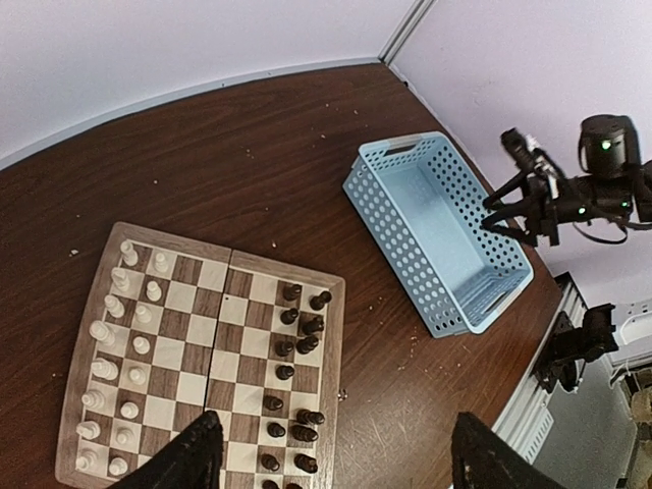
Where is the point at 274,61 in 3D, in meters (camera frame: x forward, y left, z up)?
(0.582, 0.116, 0.370)

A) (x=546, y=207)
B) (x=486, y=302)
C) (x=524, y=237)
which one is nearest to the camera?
(x=546, y=207)

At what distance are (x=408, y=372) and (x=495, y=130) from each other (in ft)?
1.903

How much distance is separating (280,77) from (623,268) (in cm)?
84.1

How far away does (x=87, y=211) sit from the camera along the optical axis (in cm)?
34.5

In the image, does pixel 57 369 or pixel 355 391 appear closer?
pixel 57 369

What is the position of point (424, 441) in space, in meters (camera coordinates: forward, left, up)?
(0.401, -0.119, -0.248)

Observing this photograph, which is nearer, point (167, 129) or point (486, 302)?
point (167, 129)

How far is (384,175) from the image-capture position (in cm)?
56.3

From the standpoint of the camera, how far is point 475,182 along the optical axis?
54.3 centimetres

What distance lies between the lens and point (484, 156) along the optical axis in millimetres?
747

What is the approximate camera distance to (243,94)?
0.523 m

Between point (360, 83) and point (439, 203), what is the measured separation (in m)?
0.311

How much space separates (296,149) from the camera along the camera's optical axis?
1.693 feet

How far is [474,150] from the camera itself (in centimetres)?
75.9

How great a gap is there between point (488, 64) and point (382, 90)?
9.84 inches

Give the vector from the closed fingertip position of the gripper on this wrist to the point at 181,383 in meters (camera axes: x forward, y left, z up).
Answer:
(0.207, 0.152, -0.074)

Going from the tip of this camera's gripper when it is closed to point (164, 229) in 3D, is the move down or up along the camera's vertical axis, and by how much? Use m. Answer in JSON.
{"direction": "up", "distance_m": 0.083}

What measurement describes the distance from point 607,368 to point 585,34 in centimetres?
77.2

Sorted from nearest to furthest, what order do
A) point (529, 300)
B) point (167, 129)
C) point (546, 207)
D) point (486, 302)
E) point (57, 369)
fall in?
point (57, 369)
point (546, 207)
point (167, 129)
point (486, 302)
point (529, 300)

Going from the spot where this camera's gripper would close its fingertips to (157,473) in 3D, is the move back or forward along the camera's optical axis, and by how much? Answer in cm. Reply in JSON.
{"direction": "back", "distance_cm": 3.5}

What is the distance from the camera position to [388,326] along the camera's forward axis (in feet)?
1.484

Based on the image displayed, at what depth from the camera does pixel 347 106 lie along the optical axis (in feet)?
2.012

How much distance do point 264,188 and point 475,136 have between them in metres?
0.548

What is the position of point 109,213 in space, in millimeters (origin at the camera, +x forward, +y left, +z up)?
(358, 277, 51)

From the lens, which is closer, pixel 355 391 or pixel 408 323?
pixel 355 391

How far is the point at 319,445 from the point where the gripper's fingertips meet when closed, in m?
0.281
